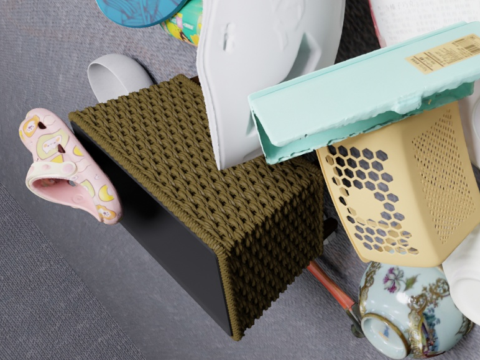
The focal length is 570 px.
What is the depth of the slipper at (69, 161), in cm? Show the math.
Opposite edges: (28, 111), (116, 223)
Real span parallel to the image plane ≈ 18.2 cm
Span in the image = √((116 - 28)² + (223 - 111)²) = 142 px
Depth = focal length × real span / span in the image = 570 × 18.2 / 142 = 73.1 cm
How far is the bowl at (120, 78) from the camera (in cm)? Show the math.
Opposite edges: (90, 86), (144, 68)
Real span parallel to the image plane ≈ 9.6 cm
Span in the image = √((144 - 90)² + (86 - 68)²) = 57 px
Depth = focal length × real span / span in the image = 570 × 9.6 / 57 = 96.0 cm
